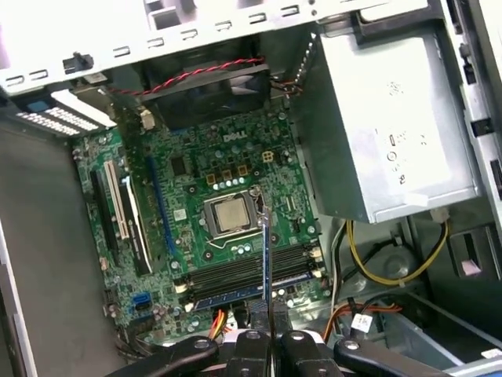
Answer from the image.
Prompt: In the real world, how wide is the chip socket at (230, 214) (meters)?
Response: 0.056

Prompt: So how far away from us is the green motherboard at (176, 199) in this picture (meters)?
Response: 0.347

Prompt: Need depth of the chip socket at (230, 214) from the camera. Give it in meters.
Response: 0.341

